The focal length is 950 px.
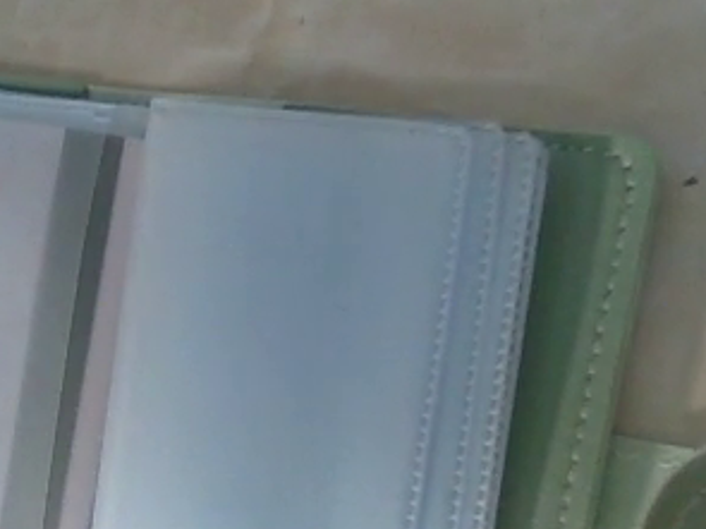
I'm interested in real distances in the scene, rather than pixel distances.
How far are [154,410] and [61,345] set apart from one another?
24mm

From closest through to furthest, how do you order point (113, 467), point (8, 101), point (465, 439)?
1. point (465, 439)
2. point (113, 467)
3. point (8, 101)

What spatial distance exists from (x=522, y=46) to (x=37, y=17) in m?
0.096

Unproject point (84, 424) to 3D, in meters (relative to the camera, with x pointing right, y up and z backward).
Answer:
(-0.046, -0.027, -0.158)

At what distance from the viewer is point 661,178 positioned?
0.437 feet

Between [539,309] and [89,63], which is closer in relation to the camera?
[539,309]

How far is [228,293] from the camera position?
0.479 ft

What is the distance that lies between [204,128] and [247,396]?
43mm

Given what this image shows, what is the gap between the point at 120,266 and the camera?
0.519ft

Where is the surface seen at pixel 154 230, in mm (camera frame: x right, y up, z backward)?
(-32, 5, -152)

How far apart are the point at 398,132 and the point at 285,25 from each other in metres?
0.036

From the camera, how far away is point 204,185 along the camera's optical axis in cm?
14.9

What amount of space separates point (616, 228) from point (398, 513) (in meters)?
0.051

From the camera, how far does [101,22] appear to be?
0.176 meters

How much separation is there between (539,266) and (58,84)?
9.8 cm

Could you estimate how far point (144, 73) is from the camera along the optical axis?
17.1 cm

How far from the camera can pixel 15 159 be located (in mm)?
169

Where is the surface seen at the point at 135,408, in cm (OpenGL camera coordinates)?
(-3.5, -2.3, -15.1)

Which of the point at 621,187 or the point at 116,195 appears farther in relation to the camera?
the point at 116,195

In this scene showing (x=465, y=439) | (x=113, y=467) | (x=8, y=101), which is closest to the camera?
(x=465, y=439)

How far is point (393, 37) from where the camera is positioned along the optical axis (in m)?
0.152

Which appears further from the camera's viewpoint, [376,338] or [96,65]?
[96,65]

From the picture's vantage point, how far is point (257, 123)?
147 millimetres
